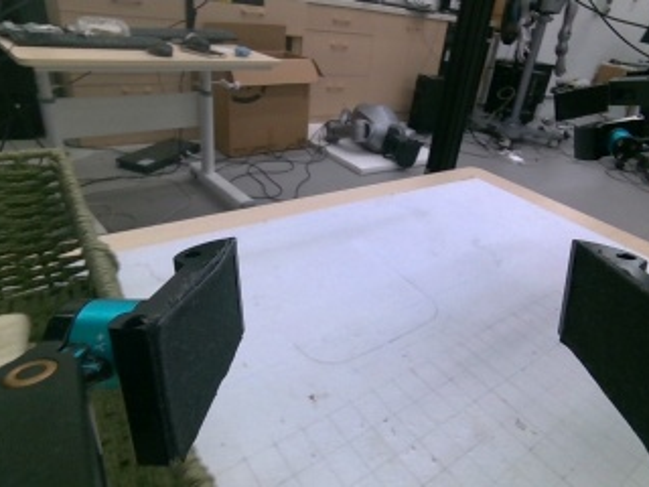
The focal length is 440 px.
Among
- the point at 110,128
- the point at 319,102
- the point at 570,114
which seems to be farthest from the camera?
the point at 319,102

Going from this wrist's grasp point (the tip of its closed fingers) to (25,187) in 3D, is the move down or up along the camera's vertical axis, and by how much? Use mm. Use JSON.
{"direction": "up", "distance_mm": 47}

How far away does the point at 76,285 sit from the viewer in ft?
1.21

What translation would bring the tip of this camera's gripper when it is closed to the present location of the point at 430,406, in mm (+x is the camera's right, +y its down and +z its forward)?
(57, 109, 195)

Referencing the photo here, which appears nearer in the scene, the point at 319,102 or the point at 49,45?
the point at 49,45

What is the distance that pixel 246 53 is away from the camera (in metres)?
1.63

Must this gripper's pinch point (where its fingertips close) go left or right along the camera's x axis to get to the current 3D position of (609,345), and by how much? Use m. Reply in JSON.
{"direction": "right", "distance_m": 0.037}

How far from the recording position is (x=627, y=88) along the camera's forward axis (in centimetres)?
30.5

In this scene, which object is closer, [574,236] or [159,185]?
[574,236]

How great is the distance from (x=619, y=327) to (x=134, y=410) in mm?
87

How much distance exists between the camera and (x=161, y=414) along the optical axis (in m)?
0.07

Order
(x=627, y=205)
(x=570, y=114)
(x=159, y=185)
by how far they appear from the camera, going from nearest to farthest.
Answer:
(x=570, y=114) < (x=159, y=185) < (x=627, y=205)

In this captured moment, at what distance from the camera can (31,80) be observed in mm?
2352

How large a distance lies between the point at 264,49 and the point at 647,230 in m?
2.40

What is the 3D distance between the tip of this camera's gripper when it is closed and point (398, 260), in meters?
0.37

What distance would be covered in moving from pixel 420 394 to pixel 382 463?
6.5cm

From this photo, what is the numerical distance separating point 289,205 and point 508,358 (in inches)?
13.92

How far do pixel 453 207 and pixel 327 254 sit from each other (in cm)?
23.6

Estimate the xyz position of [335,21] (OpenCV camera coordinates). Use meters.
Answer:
(0.076, -1.429, 2.826)

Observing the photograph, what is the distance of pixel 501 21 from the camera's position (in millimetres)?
3325

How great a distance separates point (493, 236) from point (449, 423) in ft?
1.02

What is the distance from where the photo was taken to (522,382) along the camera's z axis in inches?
13.05

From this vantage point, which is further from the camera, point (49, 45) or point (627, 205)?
point (627, 205)

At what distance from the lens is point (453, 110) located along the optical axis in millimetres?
1532

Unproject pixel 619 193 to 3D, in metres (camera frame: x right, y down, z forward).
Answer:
(1.936, -0.326, 2.728)

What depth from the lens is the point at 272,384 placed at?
0.32m

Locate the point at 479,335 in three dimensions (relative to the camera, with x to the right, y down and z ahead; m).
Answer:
(0.137, 0.081, 0.377)
